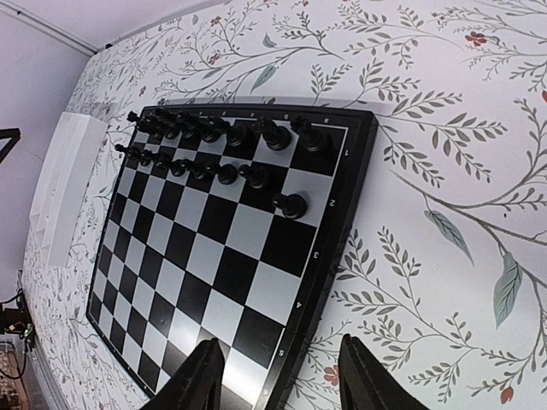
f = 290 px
[request] How far is the point at (312, 378) from the point at (322, 173)?
[A] 132 mm
[B] 244 mm
[reply] A
[request] How far away does the point at (322, 173) sit from the point where this was shot?
[A] 175 mm
[B] 81 mm
[reply] A
[request] How far is the point at (126, 348) from me, looking through this camera?
[A] 110 mm
[B] 74 mm
[C] 244 mm
[D] 164 mm
[reply] C
[request] Camera distance of the point at (521, 272)?
[A] 227 mm
[B] 58 mm
[C] 115 mm
[reply] C
[request] Is the point at (312, 378) less than 400 mm away from where the picture was taken?
[A] No
[B] Yes
[reply] B
[request] Determine whether the point at (348, 103) is located at a distance greater than 420 mm from the camera.
[A] Yes
[B] No
[reply] B
[request] Determine whether the point at (452, 281) or the point at (388, 20) is closer to the camera.
[A] the point at (452, 281)
[B] the point at (388, 20)
[reply] A
